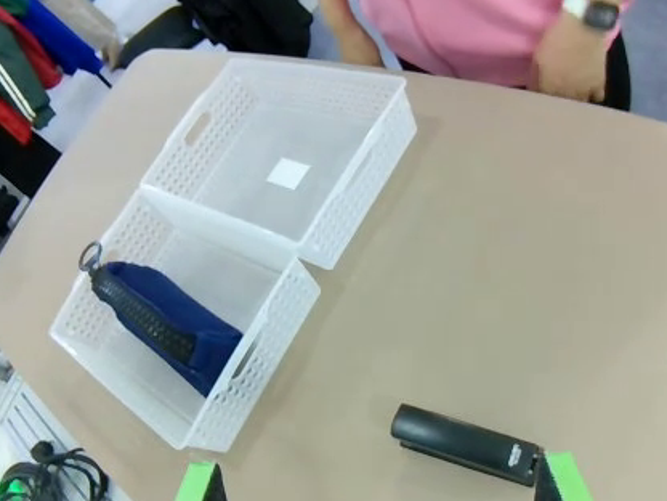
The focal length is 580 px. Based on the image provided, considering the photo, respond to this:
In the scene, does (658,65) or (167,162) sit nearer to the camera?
(167,162)

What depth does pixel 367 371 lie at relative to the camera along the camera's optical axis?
0.53 meters

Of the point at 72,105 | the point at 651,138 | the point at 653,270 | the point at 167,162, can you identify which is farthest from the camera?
the point at 72,105

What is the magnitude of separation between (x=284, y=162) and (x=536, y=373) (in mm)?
403

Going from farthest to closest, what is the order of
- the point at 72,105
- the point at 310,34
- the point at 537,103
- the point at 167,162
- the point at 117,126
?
the point at 72,105 → the point at 310,34 → the point at 117,126 → the point at 167,162 → the point at 537,103

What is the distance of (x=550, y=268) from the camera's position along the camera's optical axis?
0.49 meters

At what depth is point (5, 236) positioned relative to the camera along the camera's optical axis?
2889mm

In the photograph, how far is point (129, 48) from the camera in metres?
2.15

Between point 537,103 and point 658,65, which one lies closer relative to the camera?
point 537,103

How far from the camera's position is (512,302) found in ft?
1.62

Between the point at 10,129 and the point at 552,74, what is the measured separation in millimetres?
1718

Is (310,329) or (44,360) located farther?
(44,360)

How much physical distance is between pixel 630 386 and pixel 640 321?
5.6 centimetres

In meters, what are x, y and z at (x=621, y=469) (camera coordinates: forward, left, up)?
(0.383, -0.219, -0.164)

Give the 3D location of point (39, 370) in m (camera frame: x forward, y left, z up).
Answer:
(0.755, 0.427, -0.162)

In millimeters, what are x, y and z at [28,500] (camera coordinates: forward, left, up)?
(812, 516, -398)

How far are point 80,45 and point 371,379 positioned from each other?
6.224ft

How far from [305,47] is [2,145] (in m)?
1.19

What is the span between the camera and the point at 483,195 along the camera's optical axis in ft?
1.84

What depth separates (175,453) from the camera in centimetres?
57.8

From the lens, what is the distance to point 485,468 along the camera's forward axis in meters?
0.40

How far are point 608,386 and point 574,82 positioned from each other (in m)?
0.40

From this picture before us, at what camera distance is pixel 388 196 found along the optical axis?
2.015ft
